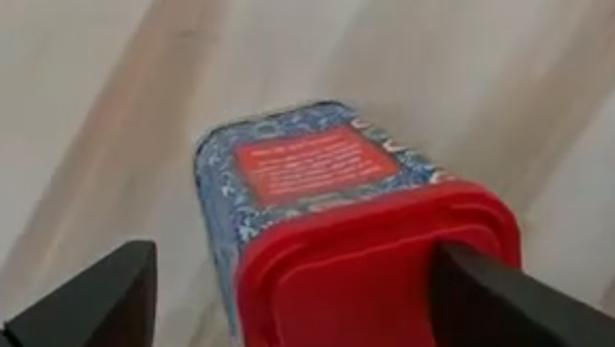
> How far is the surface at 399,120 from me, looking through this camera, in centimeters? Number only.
18.3
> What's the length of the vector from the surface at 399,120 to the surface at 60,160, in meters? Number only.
0.087
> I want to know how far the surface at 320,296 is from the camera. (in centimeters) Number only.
10.2
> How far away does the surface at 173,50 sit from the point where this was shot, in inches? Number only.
6.4
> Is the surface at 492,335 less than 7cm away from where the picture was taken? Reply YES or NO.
NO
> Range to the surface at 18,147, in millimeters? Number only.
162
